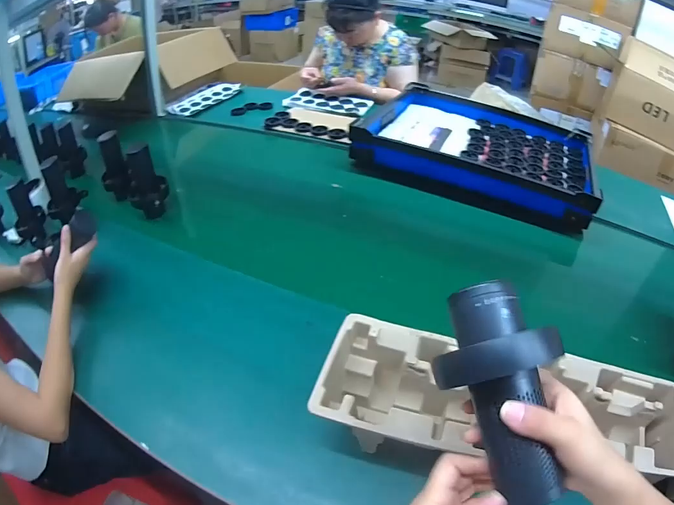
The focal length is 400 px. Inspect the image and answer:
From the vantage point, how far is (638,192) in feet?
3.086

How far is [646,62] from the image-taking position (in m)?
0.989

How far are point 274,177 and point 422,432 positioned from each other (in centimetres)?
70.0

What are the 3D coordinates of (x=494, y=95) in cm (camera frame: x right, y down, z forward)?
(66.7, -71.6, 157.3)

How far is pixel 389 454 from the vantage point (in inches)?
17.68

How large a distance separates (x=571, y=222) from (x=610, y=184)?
0.390m

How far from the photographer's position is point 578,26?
4.191ft

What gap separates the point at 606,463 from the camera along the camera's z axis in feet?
0.687

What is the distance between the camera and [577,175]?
2.956ft

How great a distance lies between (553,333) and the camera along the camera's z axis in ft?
0.821

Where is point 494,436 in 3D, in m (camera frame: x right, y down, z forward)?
(0.106, 0.131, 0.242)

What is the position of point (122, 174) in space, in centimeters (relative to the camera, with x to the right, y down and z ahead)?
(-52.3, -18.6, 83.8)

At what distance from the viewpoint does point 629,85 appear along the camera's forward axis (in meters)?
1.050

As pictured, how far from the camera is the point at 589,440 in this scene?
0.214 m
